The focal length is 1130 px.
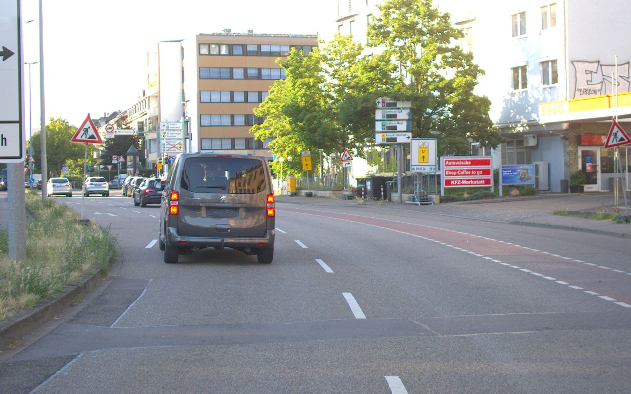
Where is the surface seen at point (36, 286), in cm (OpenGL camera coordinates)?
(-294, -98, -1197)

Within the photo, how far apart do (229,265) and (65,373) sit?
31.7ft

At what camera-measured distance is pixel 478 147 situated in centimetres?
5487

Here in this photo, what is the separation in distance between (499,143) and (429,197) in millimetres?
11919

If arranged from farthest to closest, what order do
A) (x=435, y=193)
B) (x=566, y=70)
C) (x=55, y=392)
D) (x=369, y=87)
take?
(x=369, y=87)
(x=566, y=70)
(x=435, y=193)
(x=55, y=392)

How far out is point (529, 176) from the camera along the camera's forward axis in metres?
53.6

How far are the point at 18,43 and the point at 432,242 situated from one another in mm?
13715

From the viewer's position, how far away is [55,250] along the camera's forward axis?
16296mm

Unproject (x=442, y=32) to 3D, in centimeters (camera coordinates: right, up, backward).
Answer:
(649, 805, -5673)

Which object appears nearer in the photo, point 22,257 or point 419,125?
point 22,257

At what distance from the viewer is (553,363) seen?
30.2 ft

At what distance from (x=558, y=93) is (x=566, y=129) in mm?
1973

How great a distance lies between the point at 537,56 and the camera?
57.6 m

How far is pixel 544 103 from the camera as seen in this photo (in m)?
57.2

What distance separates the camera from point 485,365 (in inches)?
355

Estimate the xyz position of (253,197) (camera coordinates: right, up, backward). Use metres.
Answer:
(-0.97, -0.07, -18.23)

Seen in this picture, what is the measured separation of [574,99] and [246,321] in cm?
4229

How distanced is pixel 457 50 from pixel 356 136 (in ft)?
34.7

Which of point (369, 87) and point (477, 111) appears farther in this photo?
point (369, 87)

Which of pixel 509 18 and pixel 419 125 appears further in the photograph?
pixel 509 18

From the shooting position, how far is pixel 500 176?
5314 cm

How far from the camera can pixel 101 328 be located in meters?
10.8

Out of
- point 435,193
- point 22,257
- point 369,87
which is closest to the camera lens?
point 22,257
